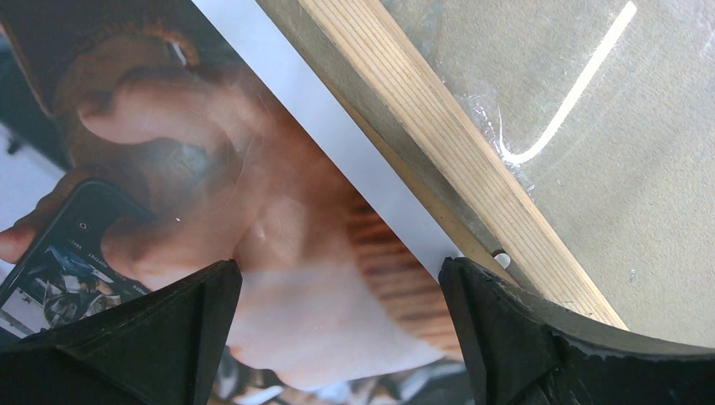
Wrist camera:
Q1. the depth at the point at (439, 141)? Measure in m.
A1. 0.12 m

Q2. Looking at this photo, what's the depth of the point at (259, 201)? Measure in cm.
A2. 15 cm

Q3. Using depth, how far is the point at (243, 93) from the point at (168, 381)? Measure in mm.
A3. 95 mm

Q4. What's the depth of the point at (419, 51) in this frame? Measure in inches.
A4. 5 in

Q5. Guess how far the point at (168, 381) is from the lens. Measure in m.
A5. 0.09 m

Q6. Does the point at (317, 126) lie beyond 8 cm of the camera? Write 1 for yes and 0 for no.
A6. 1

